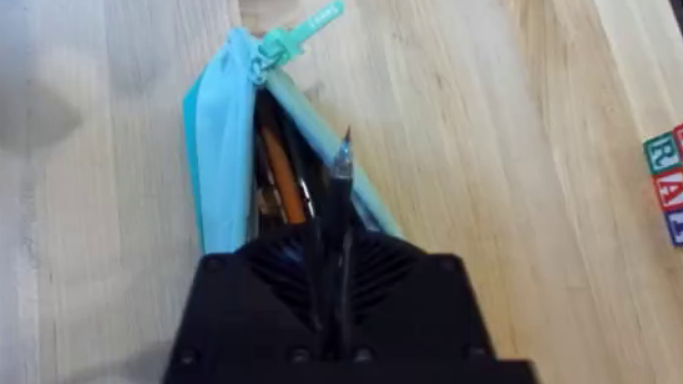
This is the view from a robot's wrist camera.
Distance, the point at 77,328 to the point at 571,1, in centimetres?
Around 46.3 cm.
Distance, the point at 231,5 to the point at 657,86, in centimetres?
Around 37.3 cm.
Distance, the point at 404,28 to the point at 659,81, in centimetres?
Around 24.2 cm.
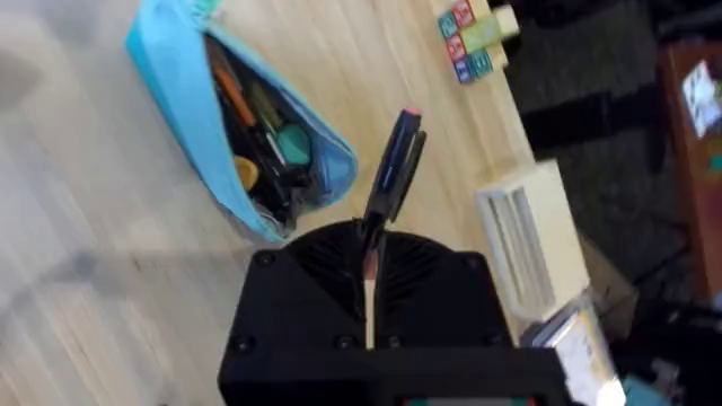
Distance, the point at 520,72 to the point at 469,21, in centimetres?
Around 158.9 cm.
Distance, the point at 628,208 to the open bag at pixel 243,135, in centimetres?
Around 256.4 cm.
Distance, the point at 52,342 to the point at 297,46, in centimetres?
Around 34.7 cm.
